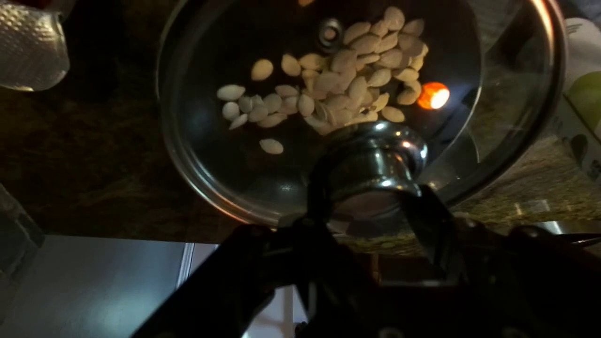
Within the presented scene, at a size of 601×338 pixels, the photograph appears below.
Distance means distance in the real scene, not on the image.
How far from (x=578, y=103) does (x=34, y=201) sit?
0.50 m

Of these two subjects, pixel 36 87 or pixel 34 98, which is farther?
pixel 34 98

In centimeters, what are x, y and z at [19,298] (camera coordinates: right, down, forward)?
(-35.5, 16.1, 43.2)

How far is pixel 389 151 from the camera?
16.2 centimetres

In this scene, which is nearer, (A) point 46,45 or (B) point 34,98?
(A) point 46,45

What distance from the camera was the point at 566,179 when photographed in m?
0.39

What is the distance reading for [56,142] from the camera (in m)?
0.31

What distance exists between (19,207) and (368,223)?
1.376 feet

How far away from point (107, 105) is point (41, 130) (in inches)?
2.96

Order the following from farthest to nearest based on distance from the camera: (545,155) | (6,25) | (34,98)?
(545,155), (34,98), (6,25)

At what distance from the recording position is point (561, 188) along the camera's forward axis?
16.01 inches

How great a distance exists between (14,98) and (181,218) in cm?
21.2

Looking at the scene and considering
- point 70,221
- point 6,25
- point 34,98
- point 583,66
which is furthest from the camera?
point 70,221

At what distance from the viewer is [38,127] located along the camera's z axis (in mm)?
299

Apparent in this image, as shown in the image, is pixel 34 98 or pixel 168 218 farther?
pixel 168 218

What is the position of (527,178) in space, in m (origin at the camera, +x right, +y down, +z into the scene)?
(0.252, 0.009, 0.386)

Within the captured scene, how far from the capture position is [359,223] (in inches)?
6.61

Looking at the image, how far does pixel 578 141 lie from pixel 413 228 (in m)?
0.12

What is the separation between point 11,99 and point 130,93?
0.311 feet

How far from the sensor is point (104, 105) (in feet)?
0.92

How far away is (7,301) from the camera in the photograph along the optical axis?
0.41 m

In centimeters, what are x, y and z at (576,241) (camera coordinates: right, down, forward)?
(38.7, 10.0, 48.8)

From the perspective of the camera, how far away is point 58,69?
0.18 m
